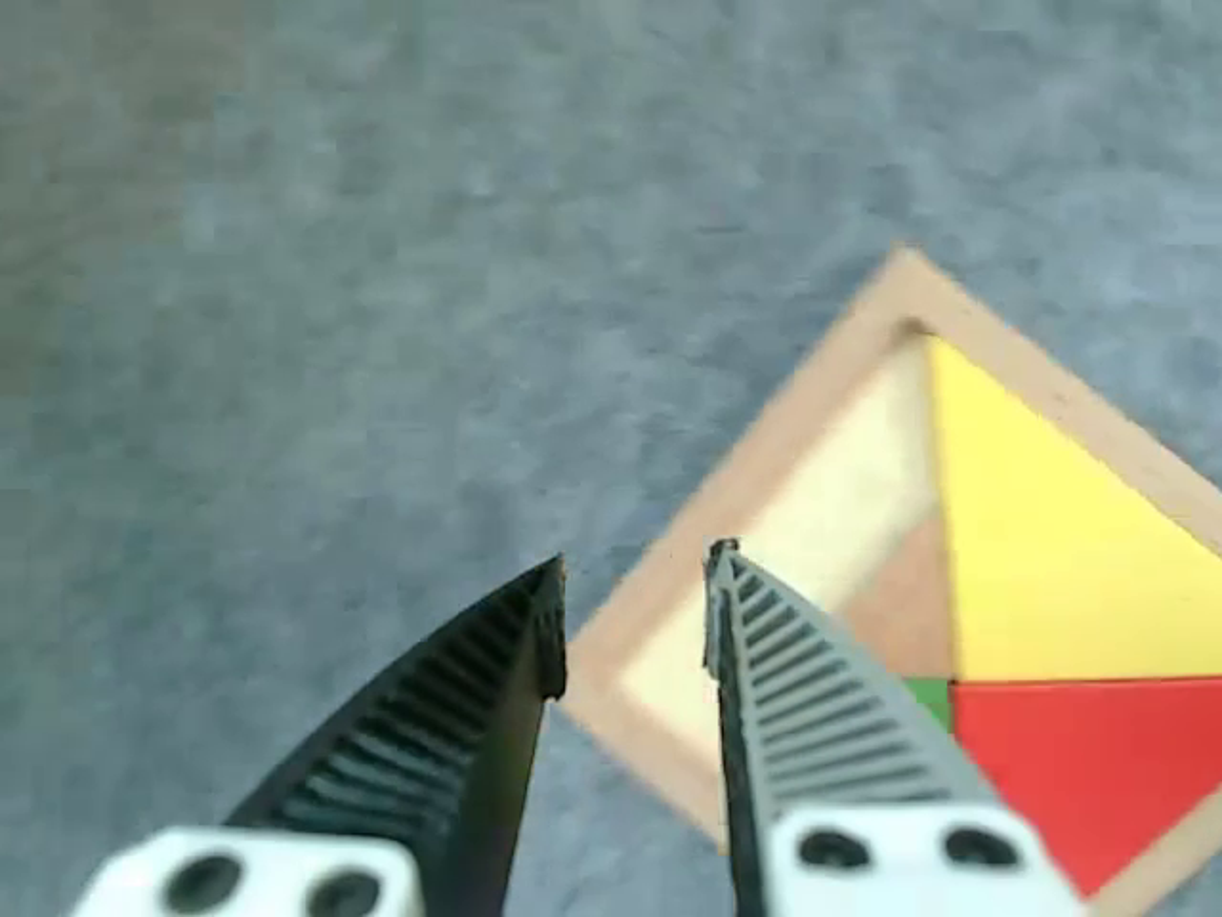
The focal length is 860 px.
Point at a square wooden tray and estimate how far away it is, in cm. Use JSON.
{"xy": [764, 461], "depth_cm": 17.9}
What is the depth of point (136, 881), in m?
0.070
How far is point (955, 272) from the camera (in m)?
0.168
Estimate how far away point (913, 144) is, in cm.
16.5
